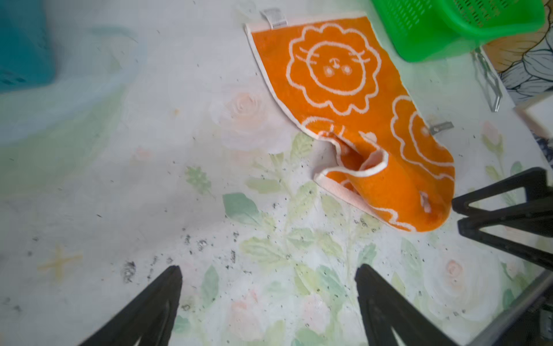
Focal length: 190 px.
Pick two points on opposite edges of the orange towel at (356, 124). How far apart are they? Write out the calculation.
Actual span ≈ 33.4 cm
Opposite edges: (296, 25), (421, 231)
Span in pixels = √((421 - 296)² + (231 - 25)²) = 241 px
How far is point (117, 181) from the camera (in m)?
0.207
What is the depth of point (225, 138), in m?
0.246
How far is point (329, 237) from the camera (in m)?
0.247
